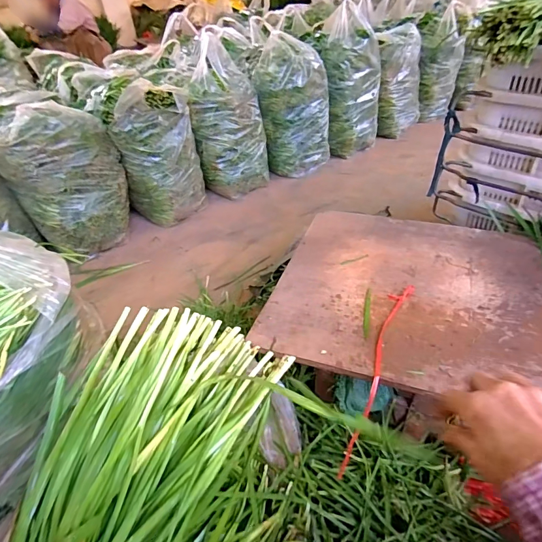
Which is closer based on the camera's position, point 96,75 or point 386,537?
point 386,537

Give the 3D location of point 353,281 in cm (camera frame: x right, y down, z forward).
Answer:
(14.5, 1.8, 65.7)

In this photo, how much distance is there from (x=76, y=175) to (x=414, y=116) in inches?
66.76

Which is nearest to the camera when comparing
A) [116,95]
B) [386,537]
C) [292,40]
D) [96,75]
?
[386,537]

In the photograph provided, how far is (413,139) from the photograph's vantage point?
1998 millimetres

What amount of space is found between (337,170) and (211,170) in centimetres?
61.0

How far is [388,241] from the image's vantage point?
750 millimetres

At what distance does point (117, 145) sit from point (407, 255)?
1.07 metres

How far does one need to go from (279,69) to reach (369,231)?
1.03 meters

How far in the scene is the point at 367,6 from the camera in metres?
2.17

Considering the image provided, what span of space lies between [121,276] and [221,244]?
14.54 inches

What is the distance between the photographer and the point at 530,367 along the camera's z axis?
495 mm

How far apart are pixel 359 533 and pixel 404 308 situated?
1.111ft

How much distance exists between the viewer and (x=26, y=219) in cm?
130.3

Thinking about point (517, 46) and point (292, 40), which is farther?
point (292, 40)

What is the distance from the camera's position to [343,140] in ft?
6.01

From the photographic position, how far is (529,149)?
760 mm

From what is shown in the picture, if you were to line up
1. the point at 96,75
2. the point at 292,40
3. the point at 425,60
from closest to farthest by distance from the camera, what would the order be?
the point at 96,75 < the point at 292,40 < the point at 425,60

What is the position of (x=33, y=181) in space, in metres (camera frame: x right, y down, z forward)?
(-0.751, -0.284, 1.186)

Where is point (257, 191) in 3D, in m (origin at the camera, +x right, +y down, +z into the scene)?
(-0.060, -0.358, 1.676)

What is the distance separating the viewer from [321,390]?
73.8cm

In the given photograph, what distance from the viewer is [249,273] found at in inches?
49.78

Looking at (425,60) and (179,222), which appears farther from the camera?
(425,60)
